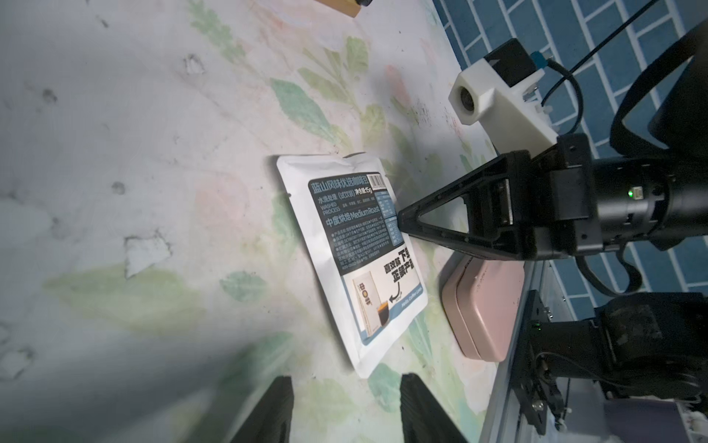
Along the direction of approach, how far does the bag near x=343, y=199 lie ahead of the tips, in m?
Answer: 0.090
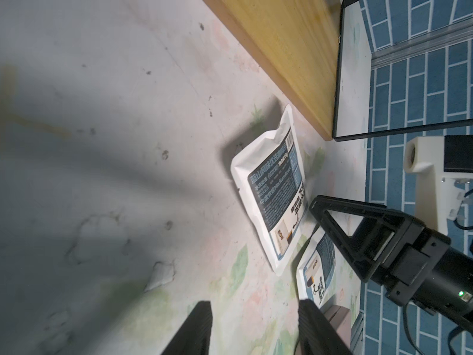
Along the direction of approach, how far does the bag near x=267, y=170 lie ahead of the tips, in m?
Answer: 0.082
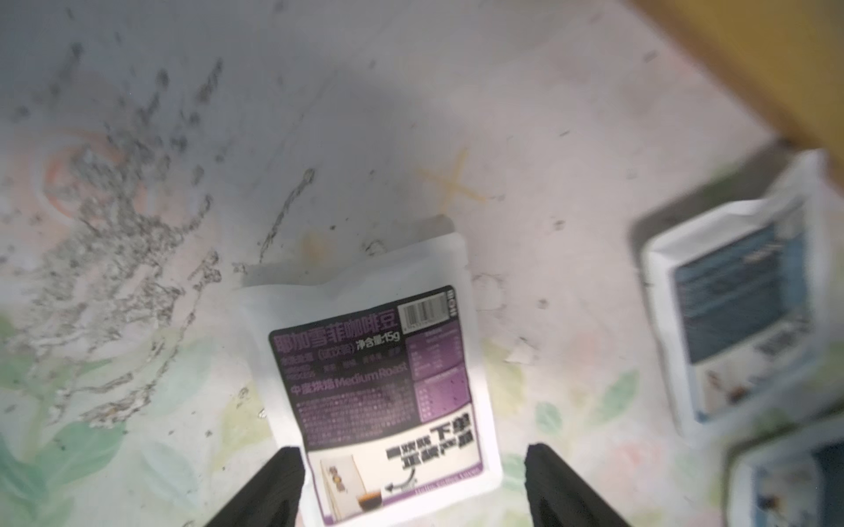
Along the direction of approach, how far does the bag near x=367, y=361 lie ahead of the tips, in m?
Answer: 0.045
